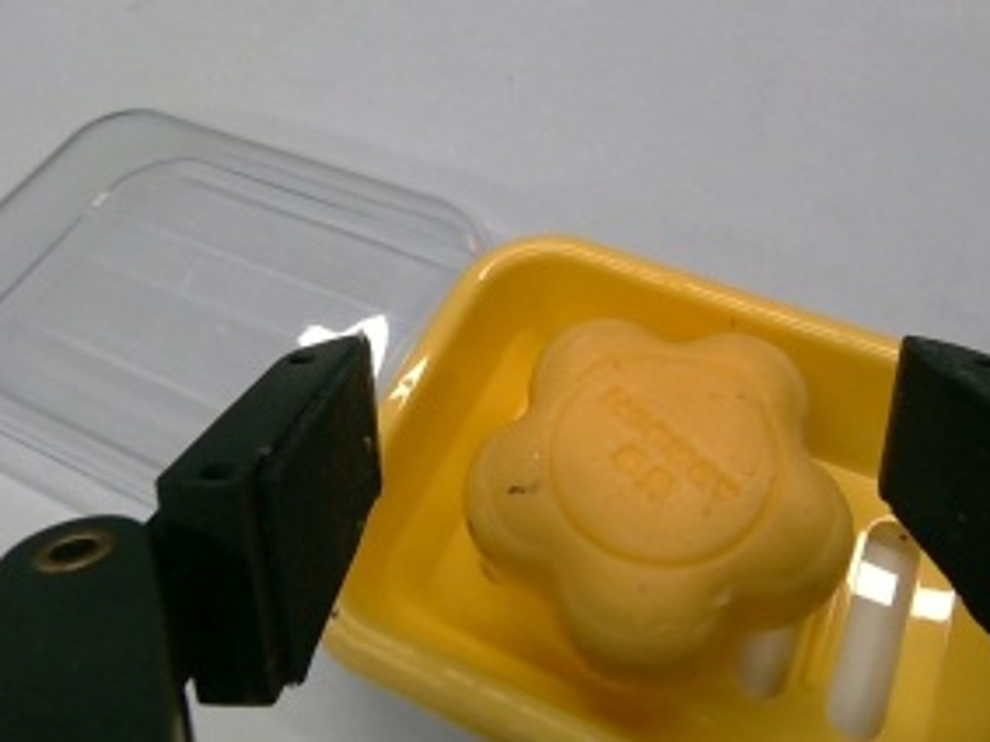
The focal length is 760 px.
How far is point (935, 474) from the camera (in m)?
0.086
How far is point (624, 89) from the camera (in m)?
0.239
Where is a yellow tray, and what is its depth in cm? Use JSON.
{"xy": [439, 631], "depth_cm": 13.3}
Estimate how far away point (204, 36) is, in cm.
26.4
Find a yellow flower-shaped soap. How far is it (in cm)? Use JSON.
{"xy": [655, 505], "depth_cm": 11.9}
